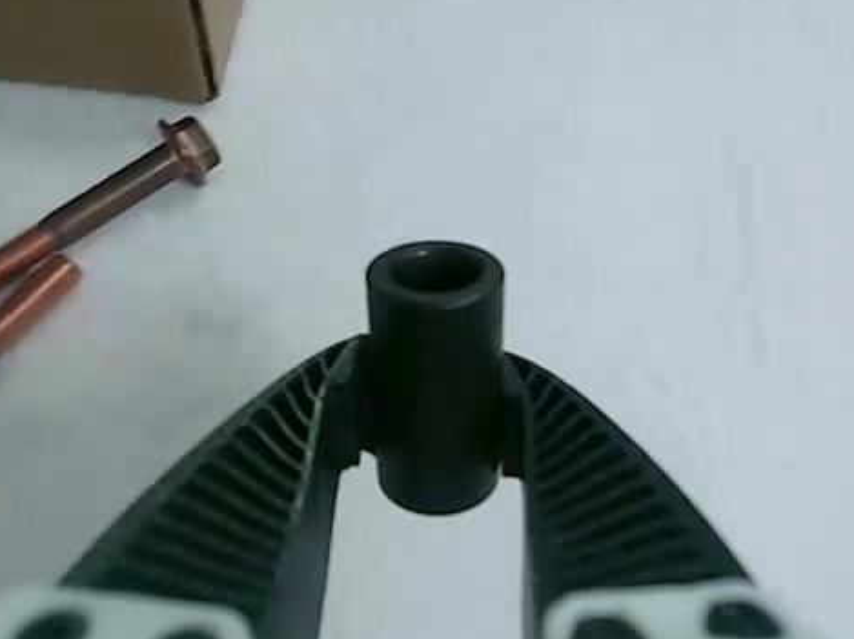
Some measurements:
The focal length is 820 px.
- What is the real-world size of the upright black sleeve at its longest?
- 4.4 cm.
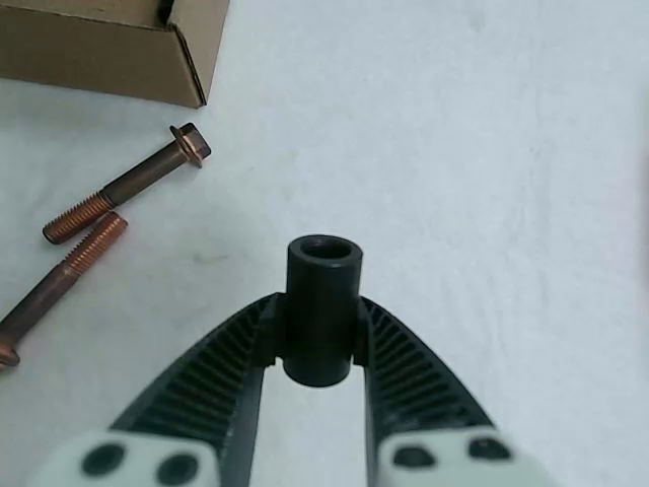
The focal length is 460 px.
- What is the real-world size of the sleeve at its longest?
- 4.3 cm.
